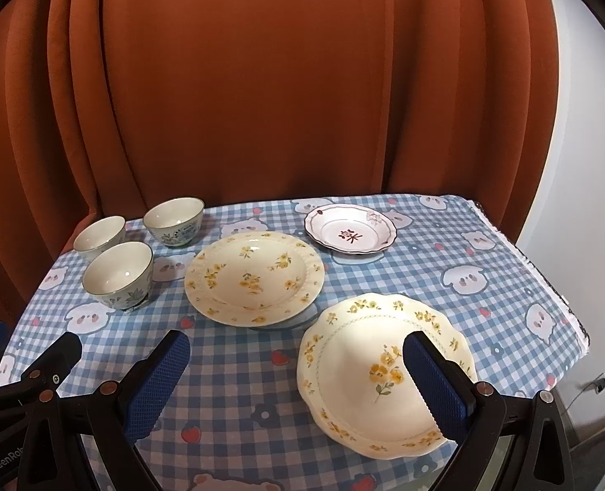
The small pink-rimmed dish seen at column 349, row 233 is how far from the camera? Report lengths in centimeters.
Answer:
49.7 centimeters or so.
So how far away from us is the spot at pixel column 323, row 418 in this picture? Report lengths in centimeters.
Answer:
Somewhere near 19.7 centimeters.
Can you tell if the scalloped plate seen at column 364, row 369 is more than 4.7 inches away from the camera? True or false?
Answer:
True.
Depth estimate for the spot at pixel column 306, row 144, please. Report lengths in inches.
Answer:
About 21.1 inches.
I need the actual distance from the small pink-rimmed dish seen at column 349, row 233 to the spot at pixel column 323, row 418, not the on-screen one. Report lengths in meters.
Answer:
That's roughly 0.358 meters.
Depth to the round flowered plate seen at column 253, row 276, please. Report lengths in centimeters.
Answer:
It's 39.0 centimeters away.
